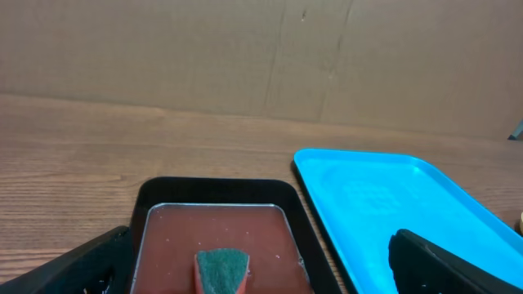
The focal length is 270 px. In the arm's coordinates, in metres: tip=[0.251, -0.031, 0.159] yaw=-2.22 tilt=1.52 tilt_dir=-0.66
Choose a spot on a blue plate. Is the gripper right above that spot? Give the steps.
Blue plate: pixel (380, 193)
Where the gripper would land: below the image
Gap right in the image ≈ 0.232 m
Gap up in the image ≈ 0.285 m
Image right, in the arm's axes = (cos(yaw), sin(yaw)) = (cos(-2.22), sin(-2.22)) = (-0.605, -0.797)
Image up, in the arm's axes = (-sin(yaw), cos(yaw)) = (0.797, -0.605)
Move = gap right · image right + gap up · image up = 0.232 · (-0.605, -0.797) + 0.285 · (0.797, -0.605) = (0.087, -0.357) m
New position = tip + move = (0.251, -0.031) + (0.087, -0.357) = (0.338, -0.388) m
Length of the move = √(0.087² + (-0.357)²) = 0.367 m
Lined up (within 0.02 m)? 0.367 ≥ 0.02, so no
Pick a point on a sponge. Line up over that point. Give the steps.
Sponge: pixel (221, 264)
Where the gripper would land: below the image
Gap right in the image ≈ -0.011 m
Gap up in the image ≈ 0.096 m
Image right, in the arm's axes = (cos(yaw), sin(yaw)) = (cos(-2.22), sin(-2.22)) = (-0.605, -0.797)
Image up, in the arm's axes = (-sin(yaw), cos(yaw)) = (0.797, -0.605)
Move = gap right · image right + gap up · image up = -0.011 · (-0.605, -0.797) + 0.096 · (0.797, -0.605) = (0.083, -0.049) m
New position = tip + move = (0.251, -0.031) + (0.083, -0.049) = (0.334, -0.080) m
Length of the move = √(0.083² + (-0.049)²) = 0.096 m
Lined up to begin with (within 0.02 m)? 0.096 ≥ 0.02, so no
